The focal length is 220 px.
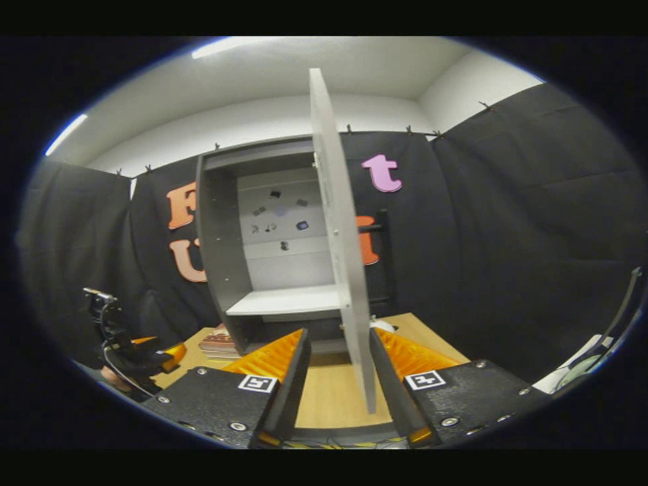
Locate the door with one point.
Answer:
[339,257]

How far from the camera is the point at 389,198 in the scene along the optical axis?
45.15 inches

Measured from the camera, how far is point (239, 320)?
75.6 centimetres

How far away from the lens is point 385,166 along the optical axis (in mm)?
1143

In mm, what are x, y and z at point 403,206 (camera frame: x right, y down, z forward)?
(445, -238, 1143)

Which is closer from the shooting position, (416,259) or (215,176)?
(215,176)

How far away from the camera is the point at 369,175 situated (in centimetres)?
114.5

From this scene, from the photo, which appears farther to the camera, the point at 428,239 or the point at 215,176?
the point at 428,239

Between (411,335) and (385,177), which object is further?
(385,177)

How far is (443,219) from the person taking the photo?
1.130m

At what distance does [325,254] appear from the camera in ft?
3.405

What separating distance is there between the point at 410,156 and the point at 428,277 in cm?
83.8

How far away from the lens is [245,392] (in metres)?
0.062

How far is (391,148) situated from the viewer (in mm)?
1145

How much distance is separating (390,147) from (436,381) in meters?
1.350

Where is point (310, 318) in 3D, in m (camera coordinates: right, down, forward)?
(-0.072, 0.450, 1.063)

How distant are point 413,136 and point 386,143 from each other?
21.9cm

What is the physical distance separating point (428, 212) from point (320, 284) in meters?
0.768
